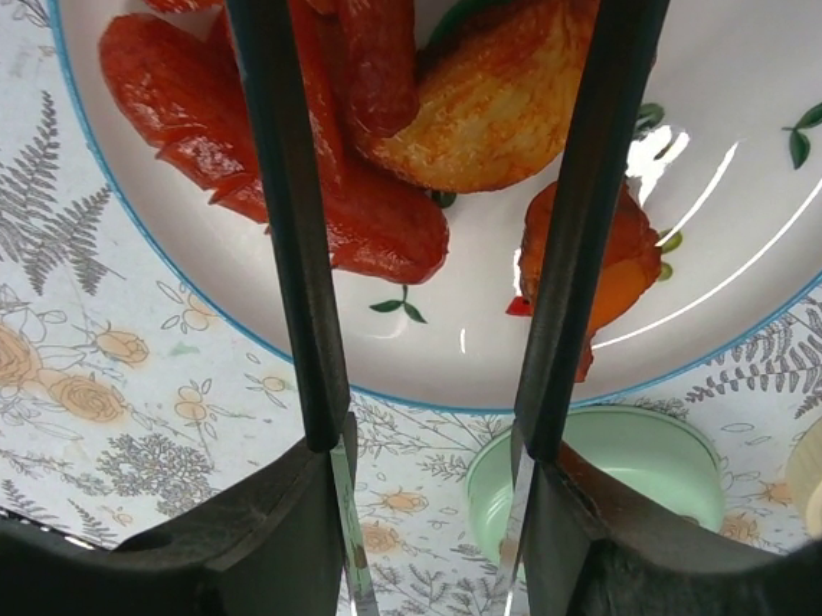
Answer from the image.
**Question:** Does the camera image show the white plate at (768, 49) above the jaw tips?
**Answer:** yes

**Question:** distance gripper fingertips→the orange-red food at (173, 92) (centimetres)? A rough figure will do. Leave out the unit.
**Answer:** 9

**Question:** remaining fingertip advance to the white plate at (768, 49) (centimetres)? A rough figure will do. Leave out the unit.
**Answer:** 7

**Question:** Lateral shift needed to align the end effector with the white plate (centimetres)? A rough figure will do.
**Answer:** right: 8

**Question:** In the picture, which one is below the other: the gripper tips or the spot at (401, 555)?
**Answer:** the spot at (401, 555)

